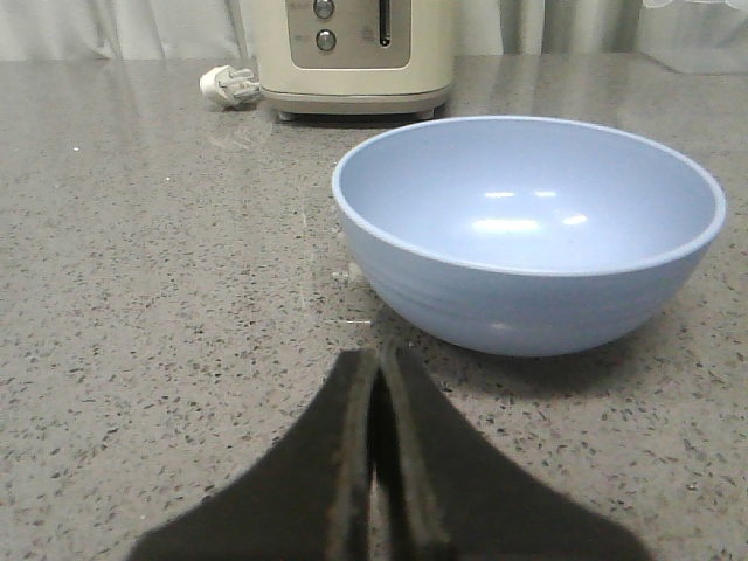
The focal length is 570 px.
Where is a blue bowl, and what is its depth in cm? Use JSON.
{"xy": [520, 236], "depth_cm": 26.5}
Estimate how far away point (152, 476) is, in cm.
16.7
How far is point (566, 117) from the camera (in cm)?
44.3
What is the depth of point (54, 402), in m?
0.194
